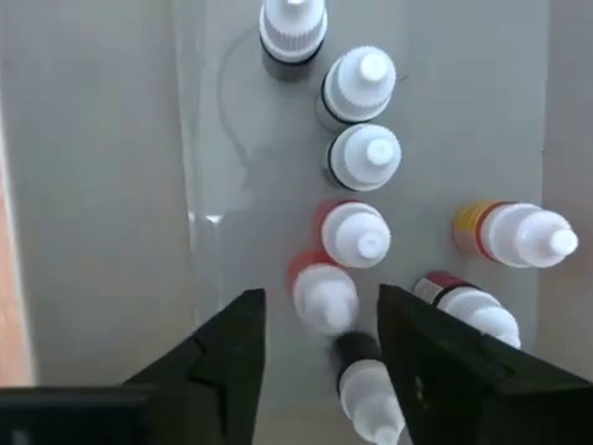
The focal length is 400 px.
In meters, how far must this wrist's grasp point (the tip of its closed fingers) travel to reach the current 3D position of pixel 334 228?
0.019

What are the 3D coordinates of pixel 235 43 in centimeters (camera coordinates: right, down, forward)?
(-2.1, -6.1, 13.6)

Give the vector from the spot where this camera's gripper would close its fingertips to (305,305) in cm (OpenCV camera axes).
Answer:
(-0.3, 0.3, 0.0)

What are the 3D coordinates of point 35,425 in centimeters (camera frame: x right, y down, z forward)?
(-2.3, 1.8, 3.4)

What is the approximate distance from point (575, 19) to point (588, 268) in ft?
0.277

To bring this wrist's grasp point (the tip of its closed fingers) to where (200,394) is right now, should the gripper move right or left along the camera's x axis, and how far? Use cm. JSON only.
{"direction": "left", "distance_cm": 1.8}

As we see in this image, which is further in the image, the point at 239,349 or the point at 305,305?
the point at 305,305

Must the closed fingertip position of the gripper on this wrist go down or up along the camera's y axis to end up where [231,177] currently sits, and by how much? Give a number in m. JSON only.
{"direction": "up", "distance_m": 0.036}

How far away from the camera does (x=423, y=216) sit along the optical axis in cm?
14.0

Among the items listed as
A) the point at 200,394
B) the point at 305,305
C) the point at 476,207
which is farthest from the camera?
the point at 476,207

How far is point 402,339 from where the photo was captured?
0.088 meters

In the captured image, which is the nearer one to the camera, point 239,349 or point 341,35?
point 239,349

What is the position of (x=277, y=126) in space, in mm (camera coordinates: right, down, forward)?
(-7, -33, 140)

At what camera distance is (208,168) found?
142 millimetres

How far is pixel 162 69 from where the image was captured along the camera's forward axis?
132 mm

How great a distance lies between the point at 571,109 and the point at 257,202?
111 millimetres

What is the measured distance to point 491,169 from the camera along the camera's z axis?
0.456 feet

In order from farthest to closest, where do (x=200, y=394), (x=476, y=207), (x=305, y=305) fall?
(x=476, y=207)
(x=305, y=305)
(x=200, y=394)

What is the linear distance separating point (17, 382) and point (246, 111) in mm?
138

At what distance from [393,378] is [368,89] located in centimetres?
7.2

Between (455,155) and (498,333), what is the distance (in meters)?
0.061

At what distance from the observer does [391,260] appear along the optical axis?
0.140m

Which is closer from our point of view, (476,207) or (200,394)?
(200,394)

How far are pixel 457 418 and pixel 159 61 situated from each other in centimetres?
13.0

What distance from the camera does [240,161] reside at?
0.463 ft

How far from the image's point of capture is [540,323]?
14.4 cm

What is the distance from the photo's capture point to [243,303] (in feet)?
0.300
